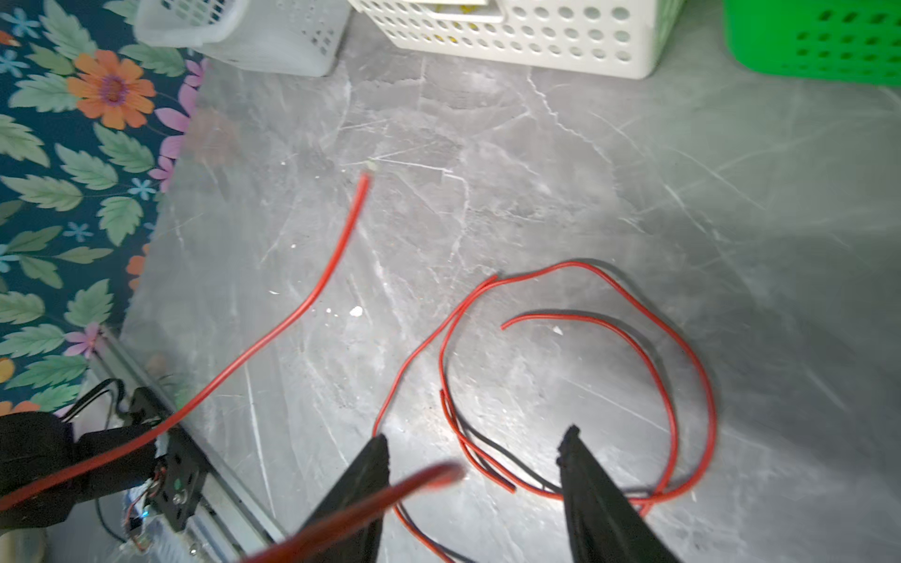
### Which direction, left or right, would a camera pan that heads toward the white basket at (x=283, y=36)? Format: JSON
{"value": "left"}

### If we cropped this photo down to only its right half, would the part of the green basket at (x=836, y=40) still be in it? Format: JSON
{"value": "yes"}

